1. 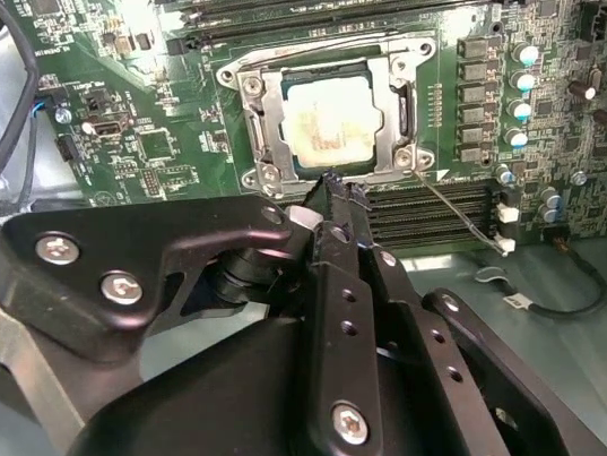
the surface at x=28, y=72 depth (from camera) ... 0.20m
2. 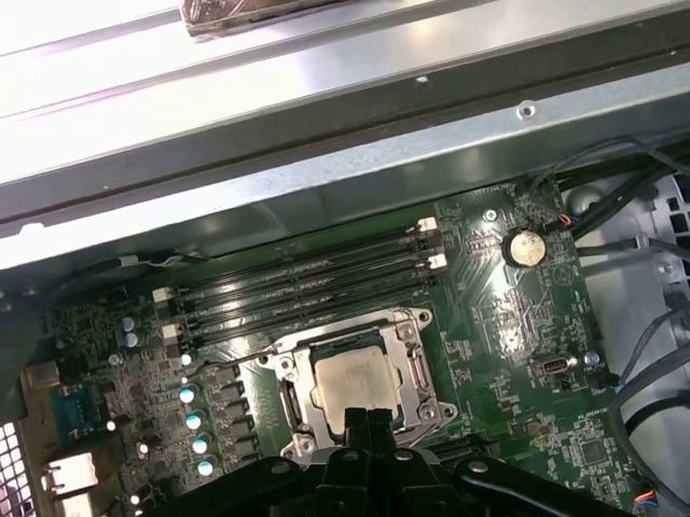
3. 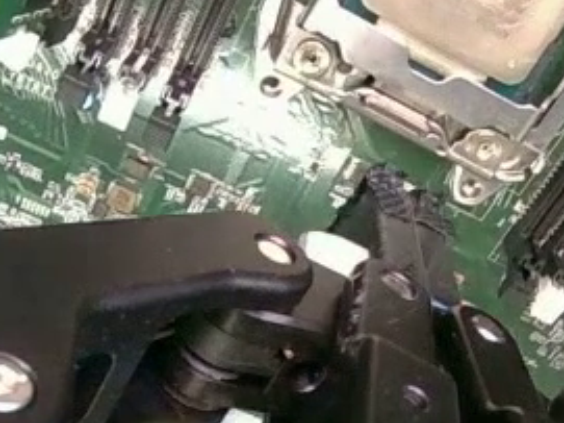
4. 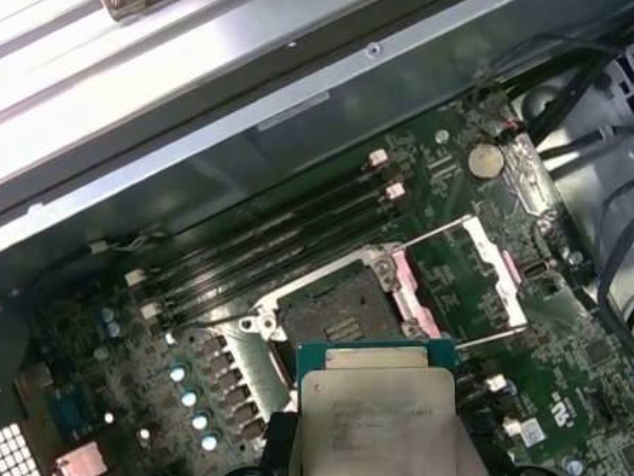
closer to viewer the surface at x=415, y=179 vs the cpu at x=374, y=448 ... the cpu at x=374, y=448
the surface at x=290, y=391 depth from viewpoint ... 0.31m
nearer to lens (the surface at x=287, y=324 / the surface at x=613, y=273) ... the surface at x=613, y=273
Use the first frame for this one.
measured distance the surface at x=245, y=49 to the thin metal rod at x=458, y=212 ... 0.14m
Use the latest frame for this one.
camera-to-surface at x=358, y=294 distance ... 0.31m
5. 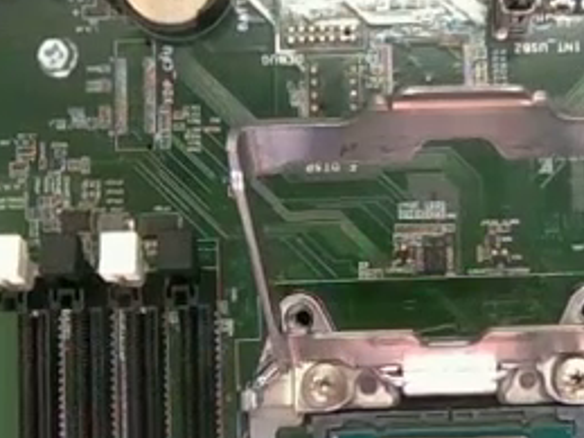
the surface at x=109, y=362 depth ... 0.17m
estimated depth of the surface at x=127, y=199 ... 0.18m
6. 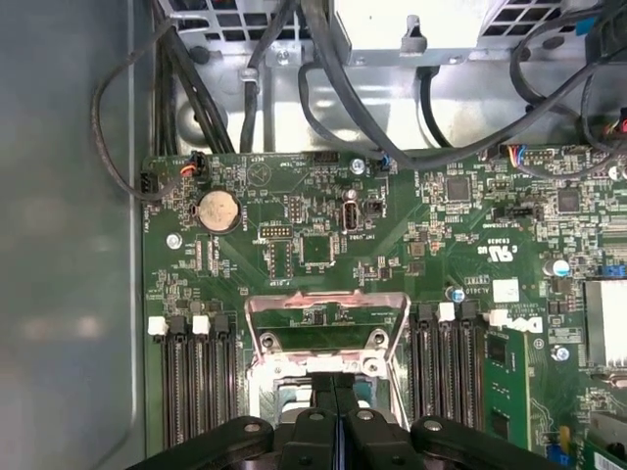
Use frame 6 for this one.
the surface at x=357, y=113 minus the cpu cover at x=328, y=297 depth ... -0.05m
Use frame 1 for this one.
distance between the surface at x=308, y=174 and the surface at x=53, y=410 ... 0.18m
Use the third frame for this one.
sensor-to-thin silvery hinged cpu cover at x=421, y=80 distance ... 0.19m
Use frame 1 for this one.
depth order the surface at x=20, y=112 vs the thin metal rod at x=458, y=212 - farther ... the thin metal rod at x=458, y=212
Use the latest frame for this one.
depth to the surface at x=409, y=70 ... 0.21m
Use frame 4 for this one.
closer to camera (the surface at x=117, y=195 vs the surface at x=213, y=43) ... the surface at x=117, y=195
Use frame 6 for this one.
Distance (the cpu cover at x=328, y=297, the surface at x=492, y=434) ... 0.10m
